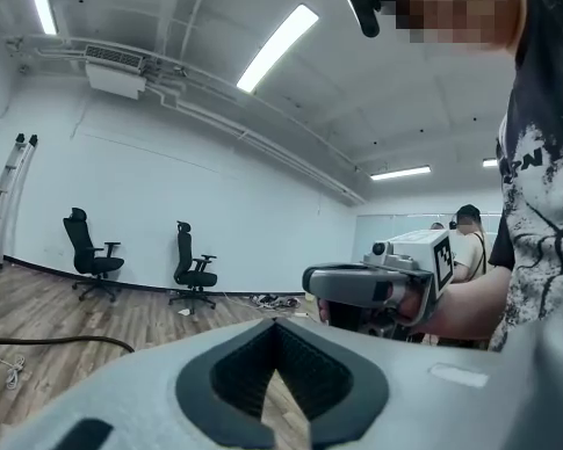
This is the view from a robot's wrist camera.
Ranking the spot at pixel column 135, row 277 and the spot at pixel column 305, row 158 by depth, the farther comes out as the spot at pixel column 305, row 158.
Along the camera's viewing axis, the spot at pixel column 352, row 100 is 2.64 meters out.
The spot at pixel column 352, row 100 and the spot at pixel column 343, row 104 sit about 0.20 meters from each other.
